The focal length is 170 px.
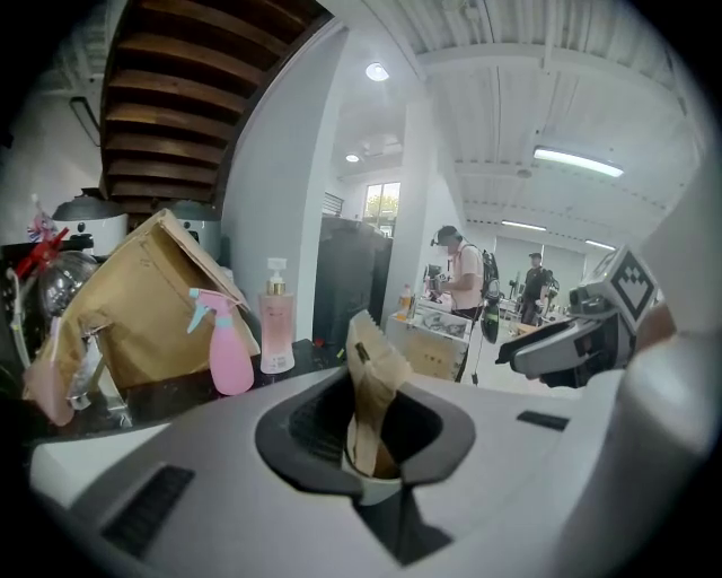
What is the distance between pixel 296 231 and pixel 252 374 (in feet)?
1.90

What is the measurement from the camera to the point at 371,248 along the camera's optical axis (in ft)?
4.12

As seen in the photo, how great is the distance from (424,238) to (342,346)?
999mm

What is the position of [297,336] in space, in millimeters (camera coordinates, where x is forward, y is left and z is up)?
(756, 295, -241)

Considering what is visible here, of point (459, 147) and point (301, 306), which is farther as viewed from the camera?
point (459, 147)

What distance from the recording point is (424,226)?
1219 millimetres

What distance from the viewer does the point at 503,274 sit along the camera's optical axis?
4.27 meters

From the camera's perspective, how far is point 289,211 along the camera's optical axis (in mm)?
726

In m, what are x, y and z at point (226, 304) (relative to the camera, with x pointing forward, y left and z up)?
(0.260, 0.240, -0.033)

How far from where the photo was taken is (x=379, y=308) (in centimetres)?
150.0

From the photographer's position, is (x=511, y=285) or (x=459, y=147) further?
(x=511, y=285)

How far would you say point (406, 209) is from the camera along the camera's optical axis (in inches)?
50.55

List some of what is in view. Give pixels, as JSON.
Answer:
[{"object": "packet", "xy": [371, 379]}]

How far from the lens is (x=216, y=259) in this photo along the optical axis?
1.02 metres

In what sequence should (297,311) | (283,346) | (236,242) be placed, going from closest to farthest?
(283,346), (297,311), (236,242)

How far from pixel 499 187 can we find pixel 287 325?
438.1 centimetres

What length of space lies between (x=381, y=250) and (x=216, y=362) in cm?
128.7

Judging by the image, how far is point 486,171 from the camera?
83.28 inches
